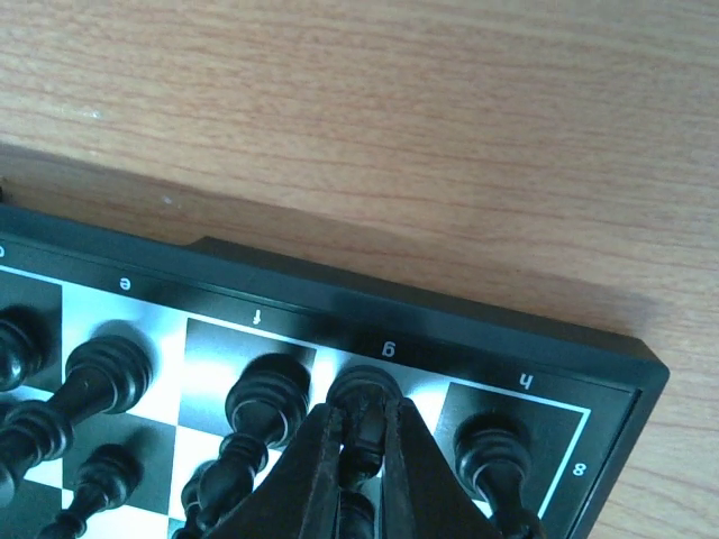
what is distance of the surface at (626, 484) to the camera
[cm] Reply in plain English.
I'd estimate 12.4 centimetres.
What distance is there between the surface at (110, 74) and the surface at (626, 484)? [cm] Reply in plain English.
About 17.5 centimetres apart.
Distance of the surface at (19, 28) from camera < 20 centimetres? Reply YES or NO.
YES
